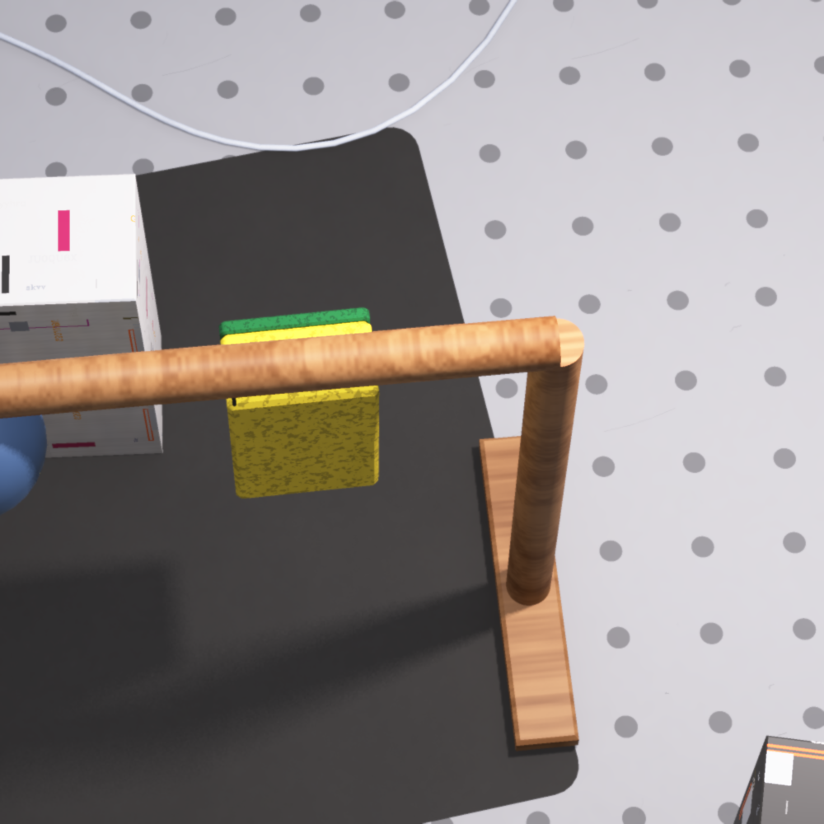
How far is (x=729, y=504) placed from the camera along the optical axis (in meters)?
1.44

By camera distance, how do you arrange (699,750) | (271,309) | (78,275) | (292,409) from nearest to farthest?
1. (292,409)
2. (78,275)
3. (699,750)
4. (271,309)

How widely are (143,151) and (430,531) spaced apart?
0.26m

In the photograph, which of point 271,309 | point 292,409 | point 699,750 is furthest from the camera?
point 271,309

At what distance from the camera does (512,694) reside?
4.544 ft

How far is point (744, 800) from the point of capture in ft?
4.07

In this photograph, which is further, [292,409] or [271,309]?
[271,309]

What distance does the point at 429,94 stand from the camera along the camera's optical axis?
60.35 inches

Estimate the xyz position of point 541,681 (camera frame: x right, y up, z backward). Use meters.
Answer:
(0.062, -0.129, -1.387)

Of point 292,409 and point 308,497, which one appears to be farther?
point 308,497

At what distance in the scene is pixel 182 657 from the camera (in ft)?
4.61

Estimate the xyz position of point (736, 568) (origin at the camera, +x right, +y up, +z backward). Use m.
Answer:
(0.159, -0.077, -1.425)

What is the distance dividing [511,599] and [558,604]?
0.075 ft

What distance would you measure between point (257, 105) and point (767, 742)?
1.702ft

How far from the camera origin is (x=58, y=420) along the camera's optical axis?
1.41m

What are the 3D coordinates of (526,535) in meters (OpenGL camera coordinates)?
(0.052, -0.056, -1.325)

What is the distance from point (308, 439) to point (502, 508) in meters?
0.22

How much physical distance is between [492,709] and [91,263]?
292 millimetres

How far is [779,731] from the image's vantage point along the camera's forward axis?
1390 millimetres

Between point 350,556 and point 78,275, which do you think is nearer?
point 78,275

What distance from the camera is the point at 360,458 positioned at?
1.25m

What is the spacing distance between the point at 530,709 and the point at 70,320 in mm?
288

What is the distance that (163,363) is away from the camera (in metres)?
1.15
